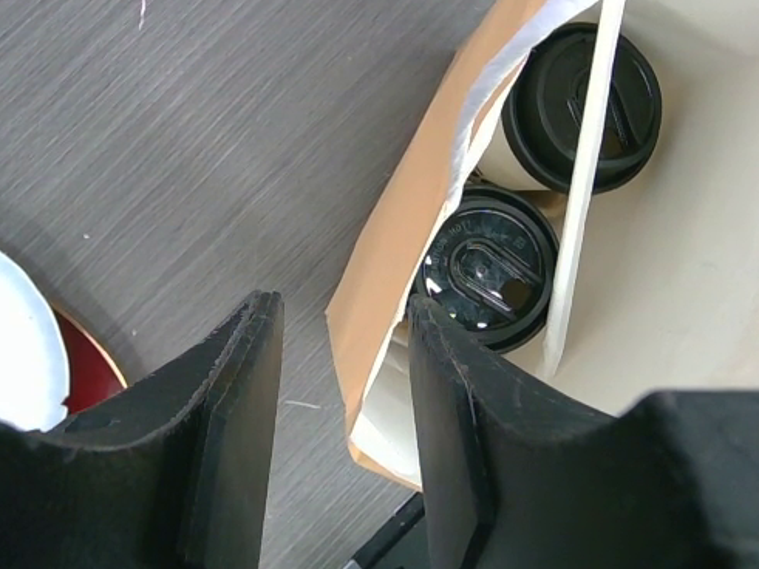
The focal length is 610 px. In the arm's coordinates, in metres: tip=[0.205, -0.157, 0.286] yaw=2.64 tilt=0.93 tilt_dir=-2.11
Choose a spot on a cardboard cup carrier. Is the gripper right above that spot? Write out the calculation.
Cardboard cup carrier: pixel (711, 263)
Spot straight below the gripper: (325, 276)
Offset right in the image ≈ 0.154 m
Offset up in the image ≈ 0.009 m
Image right, in the arm's axes = (cos(yaw), sin(yaw)) = (cos(2.64), sin(2.64)) = (-0.877, 0.481)
Image up, in the arm's axes = (-sin(yaw), cos(yaw)) = (-0.481, -0.877)
Move = offset right × image right + offset up × image up = 0.154 × (-0.877, 0.481) + 0.009 × (-0.481, -0.877) = (-0.139, 0.066) m
Target = tip + move = (0.205, -0.157) + (-0.139, 0.066) = (0.066, -0.091) m
Length of the move = √((-0.139)² + 0.066²) = 0.154 m
Lined up (within 0.02 m)? 0.154 ≥ 0.02, so no
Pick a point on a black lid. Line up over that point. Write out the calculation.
Black lid: pixel (546, 102)
Spot straight below the gripper: (325, 276)
Offset right in the image ≈ 0.105 m
Offset up in the image ≈ 0.087 m
Image right, in the arm's axes = (cos(yaw), sin(yaw)) = (cos(2.64), sin(2.64)) = (-0.877, 0.481)
Image up, in the arm's axes = (-sin(yaw), cos(yaw)) = (-0.481, -0.877)
Move = offset right × image right + offset up × image up = 0.105 × (-0.877, 0.481) + 0.087 × (-0.481, -0.877) = (-0.134, -0.026) m
Target = tip + move = (0.205, -0.157) + (-0.134, -0.026) = (0.071, -0.183) m
Length of the move = √((-0.134)² + (-0.026)²) = 0.136 m
Already lined up (within 0.02 m)? 0.136 ≥ 0.02, so no
